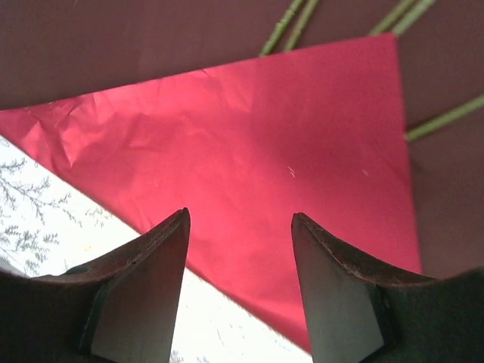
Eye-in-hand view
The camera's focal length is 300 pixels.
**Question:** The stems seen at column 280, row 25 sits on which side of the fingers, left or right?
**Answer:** Aligning the TCP with the stems seen at column 280, row 25 requires a shift to the right.

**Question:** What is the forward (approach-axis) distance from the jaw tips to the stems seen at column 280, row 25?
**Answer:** Only counting the approach direction, the stems seen at column 280, row 25 is forward of the fingertip plane by 157 mm.

